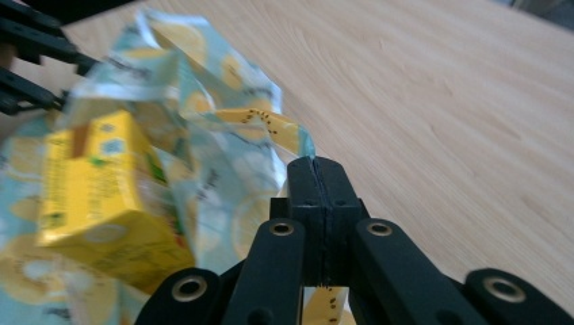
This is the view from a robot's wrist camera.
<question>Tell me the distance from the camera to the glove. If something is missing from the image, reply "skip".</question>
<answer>skip</answer>
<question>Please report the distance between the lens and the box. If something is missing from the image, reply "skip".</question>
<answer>around 12.9 centimetres</answer>
